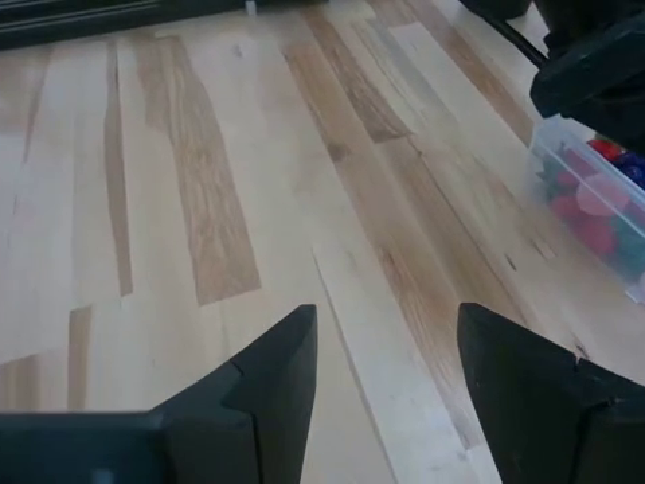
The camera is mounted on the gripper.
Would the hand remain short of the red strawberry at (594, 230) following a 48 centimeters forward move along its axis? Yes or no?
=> No.
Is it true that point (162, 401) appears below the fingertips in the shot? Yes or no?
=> Yes.
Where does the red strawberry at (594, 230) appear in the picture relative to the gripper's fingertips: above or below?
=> Above.
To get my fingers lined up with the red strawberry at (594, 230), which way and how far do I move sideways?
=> Right: 16.8 centimeters.
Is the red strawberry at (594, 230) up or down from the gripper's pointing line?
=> Down.
